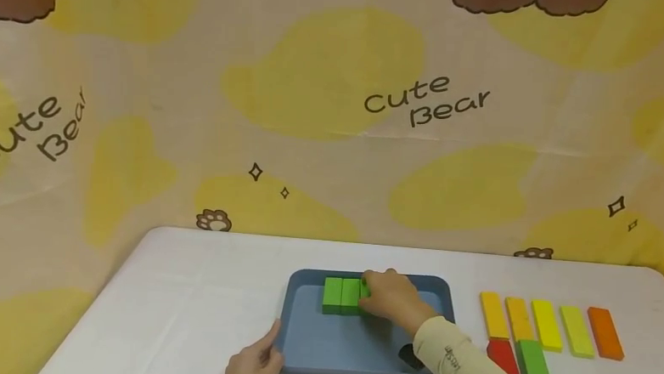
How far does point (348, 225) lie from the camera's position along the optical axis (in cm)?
77.2

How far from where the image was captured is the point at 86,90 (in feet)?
1.898

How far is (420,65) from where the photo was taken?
22.15 inches

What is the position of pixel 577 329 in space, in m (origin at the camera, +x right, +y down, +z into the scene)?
(0.389, 0.251, 0.628)

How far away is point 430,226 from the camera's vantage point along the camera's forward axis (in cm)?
74.0

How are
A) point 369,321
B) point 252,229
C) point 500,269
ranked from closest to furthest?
point 369,321, point 500,269, point 252,229

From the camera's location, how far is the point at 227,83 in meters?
0.622

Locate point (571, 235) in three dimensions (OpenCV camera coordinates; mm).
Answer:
(435, 98, 718)

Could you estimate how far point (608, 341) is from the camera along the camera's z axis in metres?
0.612

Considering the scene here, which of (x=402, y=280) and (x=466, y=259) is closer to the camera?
(x=402, y=280)

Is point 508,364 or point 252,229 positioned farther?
point 252,229

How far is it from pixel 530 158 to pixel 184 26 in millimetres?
564

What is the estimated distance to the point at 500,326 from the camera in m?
0.638

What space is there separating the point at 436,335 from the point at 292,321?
0.890 feet

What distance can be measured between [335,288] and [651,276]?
583 millimetres

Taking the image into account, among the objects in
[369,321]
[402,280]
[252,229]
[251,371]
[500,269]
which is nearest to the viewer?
[251,371]

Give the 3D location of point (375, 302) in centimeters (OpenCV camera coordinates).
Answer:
(6.1, 18.0, 56.5)

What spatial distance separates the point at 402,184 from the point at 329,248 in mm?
223

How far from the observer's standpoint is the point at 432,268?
0.756 meters

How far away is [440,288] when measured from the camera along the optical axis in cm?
69.8

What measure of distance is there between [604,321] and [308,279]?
491mm

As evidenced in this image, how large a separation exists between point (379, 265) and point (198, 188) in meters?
0.382
